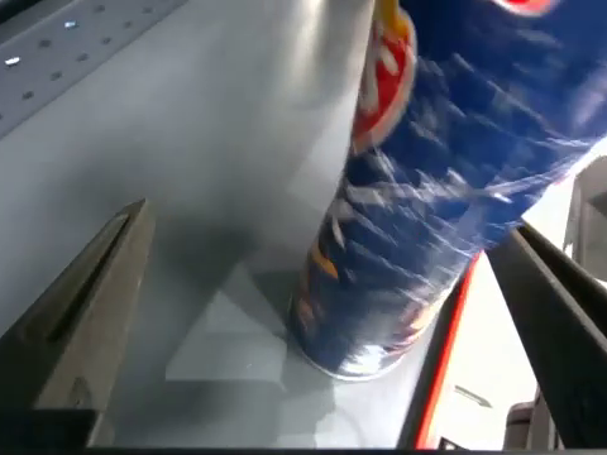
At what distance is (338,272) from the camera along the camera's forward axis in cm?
14.4

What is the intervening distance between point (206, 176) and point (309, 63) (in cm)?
16.0

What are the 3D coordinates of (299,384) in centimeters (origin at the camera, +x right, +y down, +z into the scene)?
(-0.3, 8.3, 21.7)

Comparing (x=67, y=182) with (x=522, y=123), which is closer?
(x=522, y=123)

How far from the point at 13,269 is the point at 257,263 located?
0.139m

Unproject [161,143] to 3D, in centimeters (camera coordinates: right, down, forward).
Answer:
(-10.2, -6.0, 29.4)

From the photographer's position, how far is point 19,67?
24.9 cm

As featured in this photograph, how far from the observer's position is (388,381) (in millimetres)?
225

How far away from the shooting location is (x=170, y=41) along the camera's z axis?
0.356 m

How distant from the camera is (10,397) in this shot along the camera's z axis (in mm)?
63

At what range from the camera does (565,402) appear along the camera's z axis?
87 mm

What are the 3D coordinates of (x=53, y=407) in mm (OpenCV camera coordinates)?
(-42, 30, 67)

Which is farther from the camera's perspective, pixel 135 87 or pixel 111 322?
pixel 135 87

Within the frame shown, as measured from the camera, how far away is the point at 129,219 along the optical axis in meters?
0.109

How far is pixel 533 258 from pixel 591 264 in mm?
378

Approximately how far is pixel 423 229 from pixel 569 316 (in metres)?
0.037

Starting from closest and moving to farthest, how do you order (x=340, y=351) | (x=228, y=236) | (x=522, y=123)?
(x=522, y=123) → (x=340, y=351) → (x=228, y=236)

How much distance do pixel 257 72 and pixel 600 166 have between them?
1.328 feet

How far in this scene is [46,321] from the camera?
0.252 feet

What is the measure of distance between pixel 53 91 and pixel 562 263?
317mm

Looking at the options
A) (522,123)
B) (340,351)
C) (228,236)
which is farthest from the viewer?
(228,236)

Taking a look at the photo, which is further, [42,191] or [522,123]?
[42,191]

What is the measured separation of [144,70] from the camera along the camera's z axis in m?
0.332
